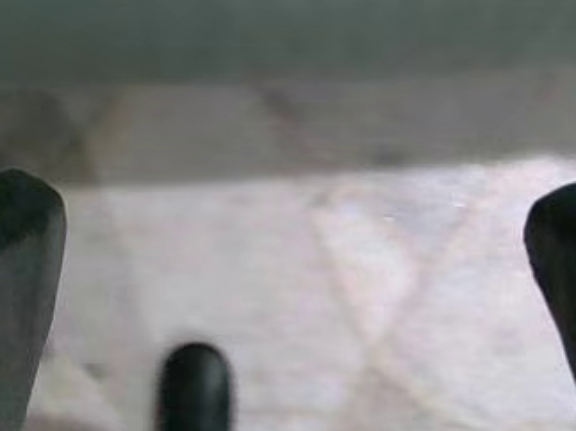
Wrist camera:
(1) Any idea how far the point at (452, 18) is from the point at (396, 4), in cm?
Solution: 2 cm
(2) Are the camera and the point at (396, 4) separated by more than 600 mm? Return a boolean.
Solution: False
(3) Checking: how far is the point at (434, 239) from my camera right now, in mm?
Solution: 680 mm
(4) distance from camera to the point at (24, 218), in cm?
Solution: 9 cm
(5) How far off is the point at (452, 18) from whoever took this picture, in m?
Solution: 0.27 m
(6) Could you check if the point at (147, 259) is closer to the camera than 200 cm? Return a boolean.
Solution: True
